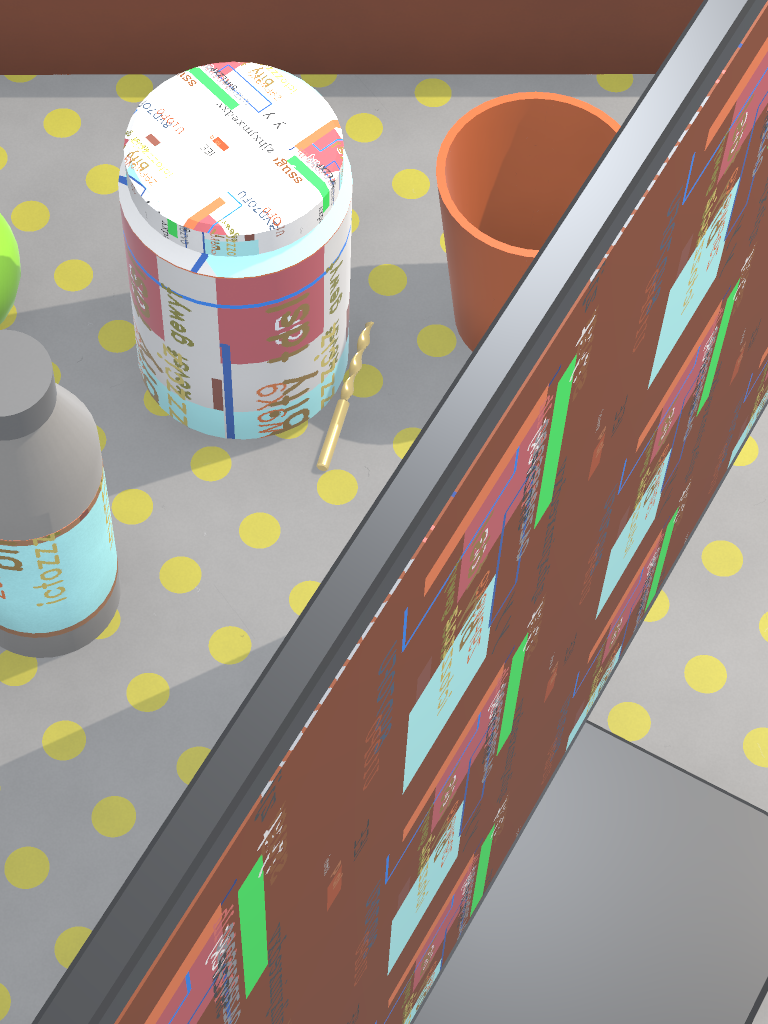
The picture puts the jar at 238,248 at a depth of 28.7 inches.
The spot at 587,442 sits 18.5 inches from the camera.
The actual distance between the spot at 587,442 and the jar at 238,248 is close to 11.1 inches.
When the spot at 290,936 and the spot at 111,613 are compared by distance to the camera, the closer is the spot at 290,936.
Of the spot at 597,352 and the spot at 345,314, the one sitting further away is the spot at 345,314.
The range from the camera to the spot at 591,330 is 16.5 inches.
